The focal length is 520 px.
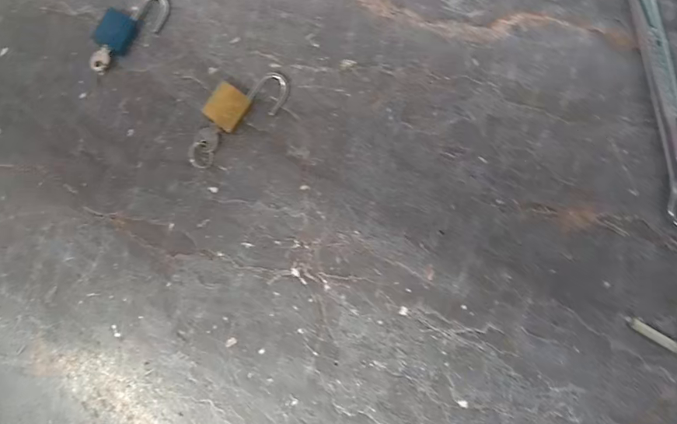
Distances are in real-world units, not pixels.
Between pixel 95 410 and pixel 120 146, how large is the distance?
158 mm

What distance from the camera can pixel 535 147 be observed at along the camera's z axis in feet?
1.04

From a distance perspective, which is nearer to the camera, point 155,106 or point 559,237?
point 559,237

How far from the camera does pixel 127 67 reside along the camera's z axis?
13.46 inches

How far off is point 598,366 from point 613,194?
0.09 m

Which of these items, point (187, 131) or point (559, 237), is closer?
point (559, 237)

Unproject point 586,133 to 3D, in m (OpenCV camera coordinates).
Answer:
(0.133, -0.041, 0.316)

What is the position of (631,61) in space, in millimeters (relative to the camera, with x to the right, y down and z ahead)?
(159, -80, 321)

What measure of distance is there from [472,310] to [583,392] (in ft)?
0.21

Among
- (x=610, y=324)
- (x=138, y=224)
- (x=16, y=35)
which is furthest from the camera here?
(x=16, y=35)

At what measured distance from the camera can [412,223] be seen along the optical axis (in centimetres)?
31.3

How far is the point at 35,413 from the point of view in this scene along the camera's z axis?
0.30 meters

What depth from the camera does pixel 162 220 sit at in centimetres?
32.1

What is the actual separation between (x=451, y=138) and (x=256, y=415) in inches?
7.42

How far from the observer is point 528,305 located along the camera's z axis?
0.30m

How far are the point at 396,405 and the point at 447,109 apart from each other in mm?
161

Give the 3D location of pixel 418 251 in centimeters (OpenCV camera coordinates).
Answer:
(4.2, 2.1, 31.0)

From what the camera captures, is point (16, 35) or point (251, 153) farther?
point (16, 35)

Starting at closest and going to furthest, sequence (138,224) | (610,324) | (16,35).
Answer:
1. (610,324)
2. (138,224)
3. (16,35)

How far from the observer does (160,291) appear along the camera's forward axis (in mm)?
313

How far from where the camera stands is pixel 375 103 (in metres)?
0.33

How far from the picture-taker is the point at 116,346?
0.31 m

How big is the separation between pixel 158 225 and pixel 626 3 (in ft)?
0.99
